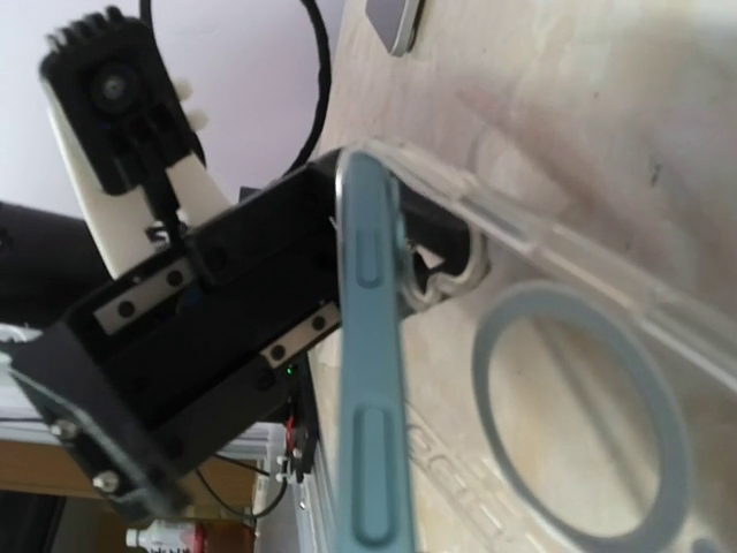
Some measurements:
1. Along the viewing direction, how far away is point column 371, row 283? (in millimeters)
87mm.
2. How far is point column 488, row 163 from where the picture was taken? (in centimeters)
The depth is 21.7cm.
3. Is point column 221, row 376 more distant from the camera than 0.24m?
No.
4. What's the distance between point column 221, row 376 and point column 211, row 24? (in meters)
About 0.552m.
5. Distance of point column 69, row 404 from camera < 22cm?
Yes.
